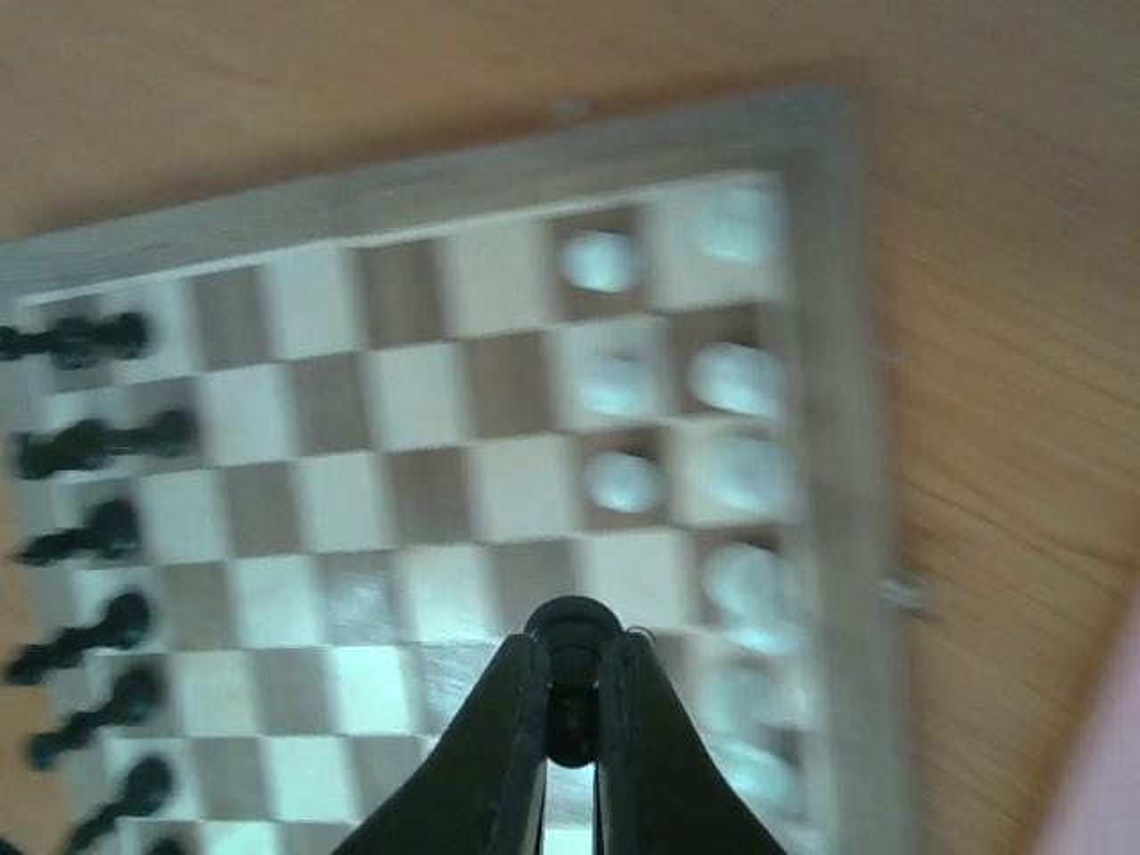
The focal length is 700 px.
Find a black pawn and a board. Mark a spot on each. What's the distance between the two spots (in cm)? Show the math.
Black pawn: pixel (132, 704), depth ≈ 22.8 cm
Board: pixel (378, 339), depth ≈ 20.9 cm
Gap in the image plane ≈ 14.7 cm
Depth gap = 22.8 − 20.9 = 1.9 cm
Straight-line distance = √(gap in the image plane² + depth gap²) = √(14.7² + 1.9²) = 14.8 cm
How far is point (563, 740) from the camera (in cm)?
8.7
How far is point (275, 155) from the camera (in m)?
0.23
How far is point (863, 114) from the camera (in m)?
0.20
